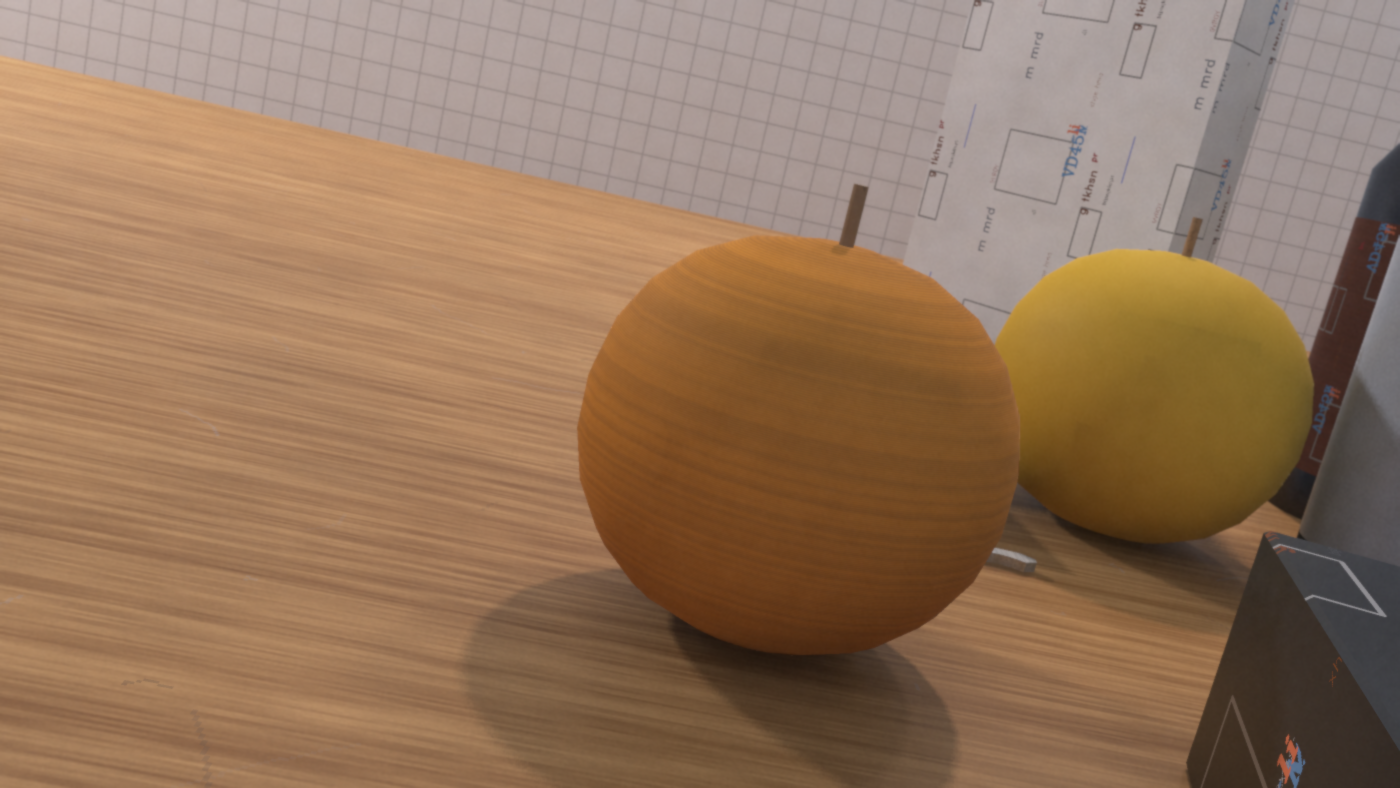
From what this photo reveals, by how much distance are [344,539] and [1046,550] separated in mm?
175

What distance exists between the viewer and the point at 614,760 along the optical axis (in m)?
0.178

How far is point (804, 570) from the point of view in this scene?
0.640 feet

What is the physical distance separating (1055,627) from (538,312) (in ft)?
0.839

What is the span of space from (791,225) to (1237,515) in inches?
28.53

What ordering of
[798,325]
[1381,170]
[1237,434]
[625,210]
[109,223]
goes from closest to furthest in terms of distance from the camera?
[798,325] → [1237,434] → [1381,170] → [109,223] → [625,210]

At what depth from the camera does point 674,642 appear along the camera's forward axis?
0.220 metres

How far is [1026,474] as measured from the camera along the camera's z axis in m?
0.343

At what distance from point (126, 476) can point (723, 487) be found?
0.114 metres

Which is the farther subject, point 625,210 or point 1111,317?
point 625,210

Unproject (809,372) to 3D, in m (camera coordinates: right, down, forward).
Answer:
(0.016, -0.003, 0.192)

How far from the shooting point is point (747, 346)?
7.69 inches

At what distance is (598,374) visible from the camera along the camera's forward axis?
215 millimetres

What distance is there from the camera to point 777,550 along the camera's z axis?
194mm

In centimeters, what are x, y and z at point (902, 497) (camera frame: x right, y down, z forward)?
(2.9, 1.5, 19.3)

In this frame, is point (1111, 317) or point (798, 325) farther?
point (1111, 317)

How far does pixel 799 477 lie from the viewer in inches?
7.50

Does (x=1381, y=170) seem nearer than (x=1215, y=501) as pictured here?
No

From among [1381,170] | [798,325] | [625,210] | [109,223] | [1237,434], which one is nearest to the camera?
[798,325]

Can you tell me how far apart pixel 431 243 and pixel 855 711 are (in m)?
0.409

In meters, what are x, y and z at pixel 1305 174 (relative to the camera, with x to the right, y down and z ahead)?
(0.473, -0.172, 1.040)

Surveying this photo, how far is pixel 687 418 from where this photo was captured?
0.642ft

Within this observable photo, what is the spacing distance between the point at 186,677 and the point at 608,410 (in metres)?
0.072
